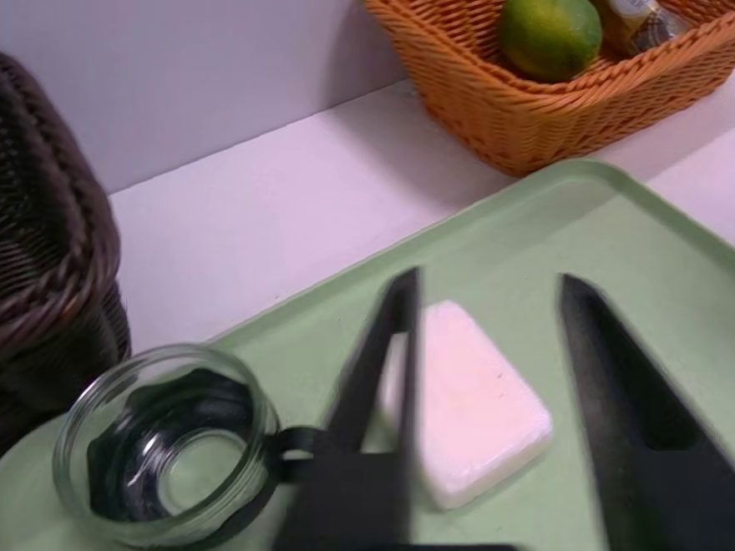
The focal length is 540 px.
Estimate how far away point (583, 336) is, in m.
0.099
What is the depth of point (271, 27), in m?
0.353
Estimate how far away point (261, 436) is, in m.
0.207
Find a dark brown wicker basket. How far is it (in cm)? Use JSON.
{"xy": [17, 311], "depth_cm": 17.4}
